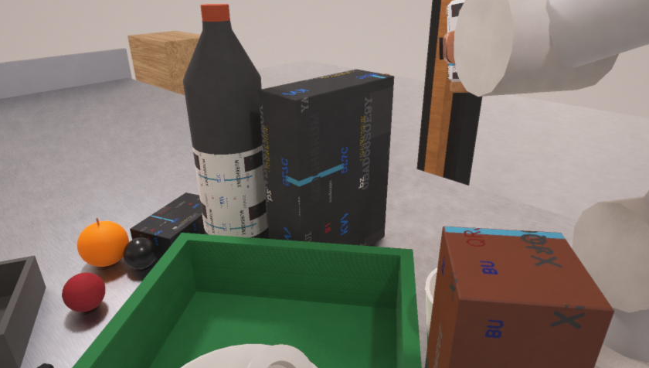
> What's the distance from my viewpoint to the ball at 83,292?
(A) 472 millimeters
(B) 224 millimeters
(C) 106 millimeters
(A)
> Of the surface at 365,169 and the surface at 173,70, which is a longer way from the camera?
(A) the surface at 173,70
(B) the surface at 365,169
(A)
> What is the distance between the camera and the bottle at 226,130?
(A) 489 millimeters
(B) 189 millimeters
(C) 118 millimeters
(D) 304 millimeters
(A)
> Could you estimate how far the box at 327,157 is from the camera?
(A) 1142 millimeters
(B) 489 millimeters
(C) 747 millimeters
(B)
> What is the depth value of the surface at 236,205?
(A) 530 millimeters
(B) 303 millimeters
(A)
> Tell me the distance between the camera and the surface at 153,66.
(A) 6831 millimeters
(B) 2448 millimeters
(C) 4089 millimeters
(B)
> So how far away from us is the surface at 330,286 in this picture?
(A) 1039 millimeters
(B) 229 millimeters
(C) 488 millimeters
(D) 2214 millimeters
(C)
